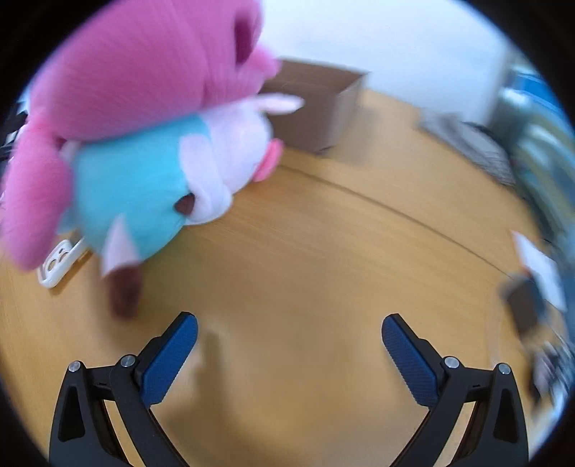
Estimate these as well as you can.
> Checking: how far is the spot at column 181, row 352 from my camera right now?
3.5 in
> which is deeper the spot at column 248, row 309 or the spot at column 155, row 346
the spot at column 248, row 309
> distance from the spot at column 155, row 346 to the spot at column 248, row 309?
2.9 in
> How far apart, point to point, are the spot at column 442, row 209 and the spot at column 153, row 406?
13.9 in
